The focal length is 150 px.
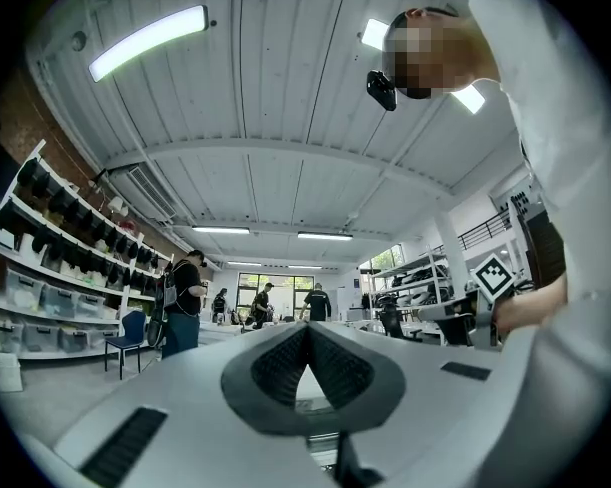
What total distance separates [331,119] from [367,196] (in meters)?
1.448

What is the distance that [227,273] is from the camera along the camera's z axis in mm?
5303

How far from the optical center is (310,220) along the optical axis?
11.157 feet

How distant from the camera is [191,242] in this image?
422.7 centimetres

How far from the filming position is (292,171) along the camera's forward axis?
83.91 inches

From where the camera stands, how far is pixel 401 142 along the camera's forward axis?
5.100ft

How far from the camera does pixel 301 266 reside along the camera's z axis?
521.8 cm

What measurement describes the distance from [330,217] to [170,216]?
3.448m

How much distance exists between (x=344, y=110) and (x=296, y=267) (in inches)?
190.08

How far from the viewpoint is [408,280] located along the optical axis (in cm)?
272.2

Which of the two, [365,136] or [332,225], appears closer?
[365,136]

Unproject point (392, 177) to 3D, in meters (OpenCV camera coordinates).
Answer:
(1.252, -0.962, 1.905)

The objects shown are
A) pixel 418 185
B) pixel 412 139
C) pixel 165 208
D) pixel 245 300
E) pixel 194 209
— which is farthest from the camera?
pixel 245 300

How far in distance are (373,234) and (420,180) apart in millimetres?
2089

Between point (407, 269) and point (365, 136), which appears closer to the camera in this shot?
point (365, 136)

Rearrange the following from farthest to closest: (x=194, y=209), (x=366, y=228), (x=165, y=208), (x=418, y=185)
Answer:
(x=366, y=228) → (x=194, y=209) → (x=165, y=208) → (x=418, y=185)

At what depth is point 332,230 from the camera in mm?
3731

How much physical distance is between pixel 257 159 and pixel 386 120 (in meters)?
1.713

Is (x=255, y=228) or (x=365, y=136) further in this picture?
(x=255, y=228)

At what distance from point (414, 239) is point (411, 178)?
15.229 feet

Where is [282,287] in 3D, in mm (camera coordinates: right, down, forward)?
(-842, 1596, 5371)

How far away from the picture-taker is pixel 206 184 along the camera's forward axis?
226.0 cm

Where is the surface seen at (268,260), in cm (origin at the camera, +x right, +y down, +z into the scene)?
(-130.3, 58.2, 521.1)
